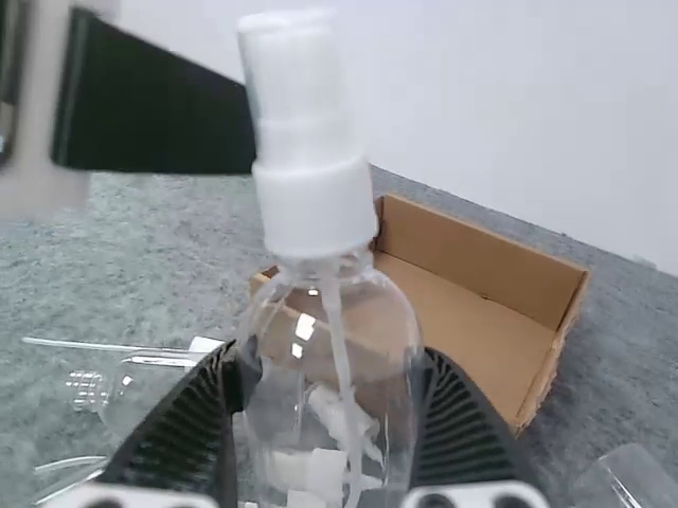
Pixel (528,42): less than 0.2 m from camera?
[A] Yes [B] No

[B]

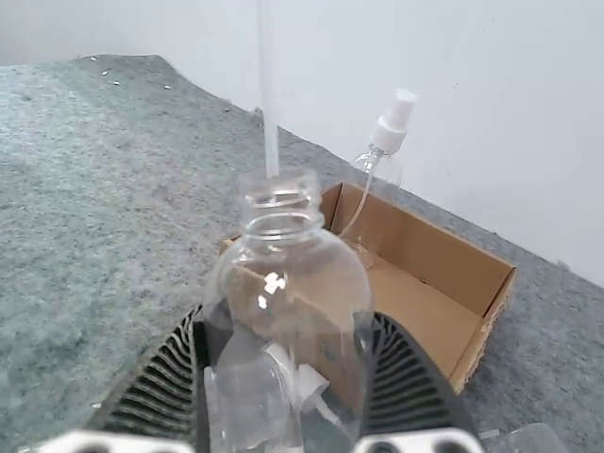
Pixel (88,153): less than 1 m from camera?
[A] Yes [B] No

[A]

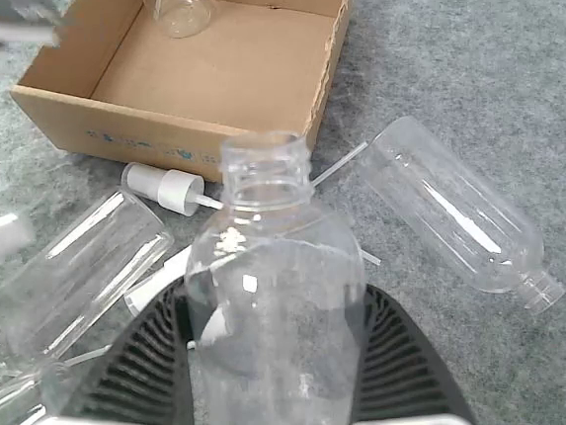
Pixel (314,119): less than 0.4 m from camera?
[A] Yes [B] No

[A]

